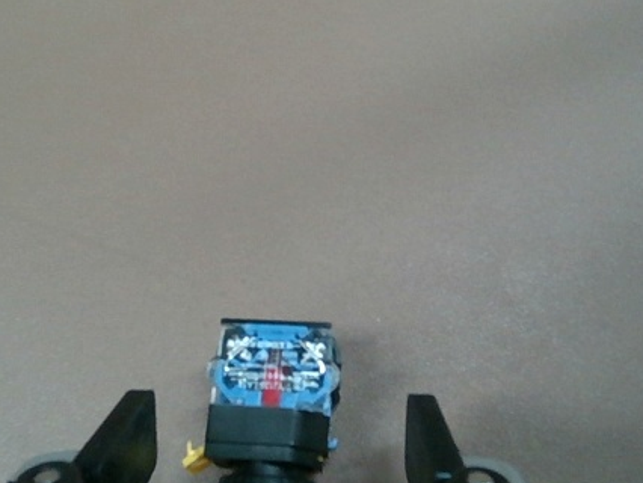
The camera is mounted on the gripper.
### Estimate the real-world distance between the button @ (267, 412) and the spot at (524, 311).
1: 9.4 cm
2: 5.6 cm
1

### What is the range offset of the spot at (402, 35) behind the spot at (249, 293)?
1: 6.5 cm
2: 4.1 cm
2

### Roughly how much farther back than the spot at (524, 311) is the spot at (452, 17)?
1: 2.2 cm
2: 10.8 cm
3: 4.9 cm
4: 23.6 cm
3

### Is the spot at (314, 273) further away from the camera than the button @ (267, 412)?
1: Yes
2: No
1

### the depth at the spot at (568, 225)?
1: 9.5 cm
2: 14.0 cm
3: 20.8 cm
3

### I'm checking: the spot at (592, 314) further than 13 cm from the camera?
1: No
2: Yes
2

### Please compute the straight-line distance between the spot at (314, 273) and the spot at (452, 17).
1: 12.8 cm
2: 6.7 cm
1

